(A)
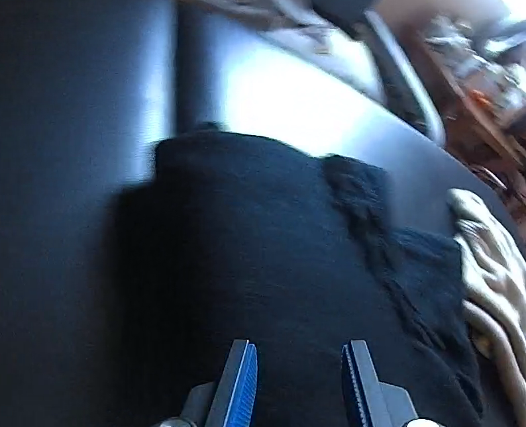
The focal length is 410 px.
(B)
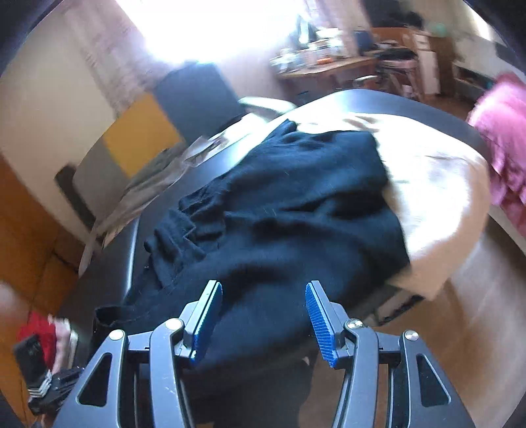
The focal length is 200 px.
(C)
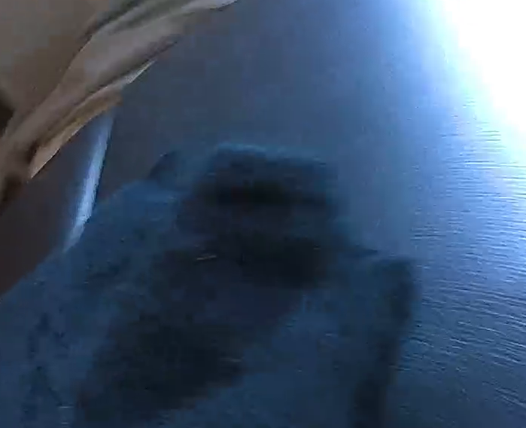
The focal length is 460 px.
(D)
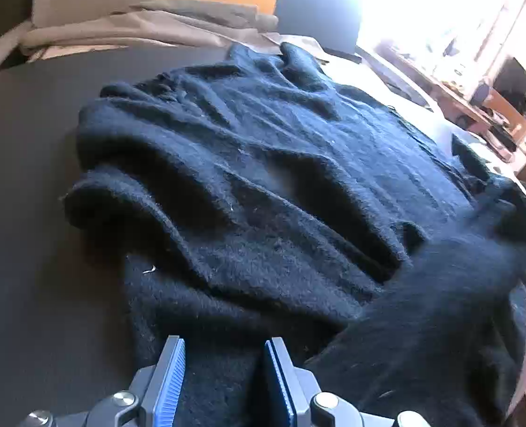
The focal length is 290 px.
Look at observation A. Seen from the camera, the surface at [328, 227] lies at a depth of 24.2 cm.
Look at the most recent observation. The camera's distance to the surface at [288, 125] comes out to 22.4 cm.
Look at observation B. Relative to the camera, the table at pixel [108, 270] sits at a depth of 46.3 cm.
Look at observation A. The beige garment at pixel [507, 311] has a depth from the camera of 41.9 cm.
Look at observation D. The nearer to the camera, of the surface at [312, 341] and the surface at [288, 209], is the surface at [312, 341].
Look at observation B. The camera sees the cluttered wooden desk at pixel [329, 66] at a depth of 90.5 cm.
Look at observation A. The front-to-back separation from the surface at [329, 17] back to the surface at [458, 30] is 41.7 cm.
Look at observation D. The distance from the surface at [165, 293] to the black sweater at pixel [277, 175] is 10.0 cm.
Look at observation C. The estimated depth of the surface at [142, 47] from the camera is 69.3 cm.
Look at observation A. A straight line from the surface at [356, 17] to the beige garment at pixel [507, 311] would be 90.6 cm long.
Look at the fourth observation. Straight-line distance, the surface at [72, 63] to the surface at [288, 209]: 35.0 cm.
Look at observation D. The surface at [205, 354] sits 10.5 cm from the camera.
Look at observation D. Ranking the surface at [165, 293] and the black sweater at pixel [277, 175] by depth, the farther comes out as the black sweater at pixel [277, 175].
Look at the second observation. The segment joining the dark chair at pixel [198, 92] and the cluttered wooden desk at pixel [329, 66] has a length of 81.9 cm.
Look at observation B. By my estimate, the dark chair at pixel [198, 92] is 89.9 cm from the camera.
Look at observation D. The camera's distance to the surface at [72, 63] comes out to 28.2 cm.
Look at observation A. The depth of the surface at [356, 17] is 103.0 cm.
